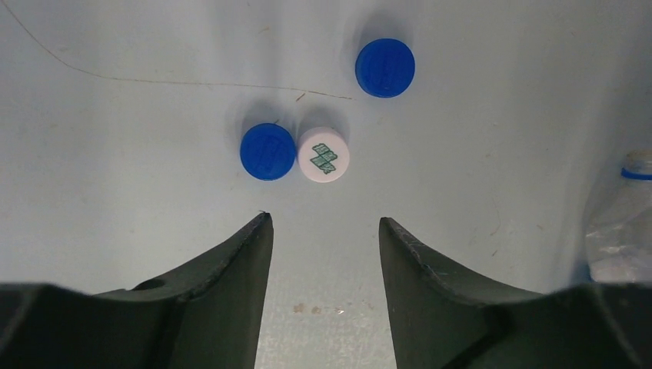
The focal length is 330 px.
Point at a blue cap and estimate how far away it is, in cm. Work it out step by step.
Location: (386, 58)
Endpoints: (355, 68), (414, 68)
Apparent size = 414 − 355 = 59 px
Real size ≈ 3.1 cm
Depth = focal length × real size / apparent size = 330 × 3.1 / 59 = 17.3 cm
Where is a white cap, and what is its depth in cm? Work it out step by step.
Location: (322, 153)
Endpoints: (323, 127), (323, 182)
Apparent size = 182 − 127 = 55 px
Real size ≈ 3.1 cm
Depth = focal length × real size / apparent size = 330 × 3.1 / 55 = 18.6 cm
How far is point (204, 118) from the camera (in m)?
0.177
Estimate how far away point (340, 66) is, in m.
0.178
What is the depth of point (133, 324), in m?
0.048
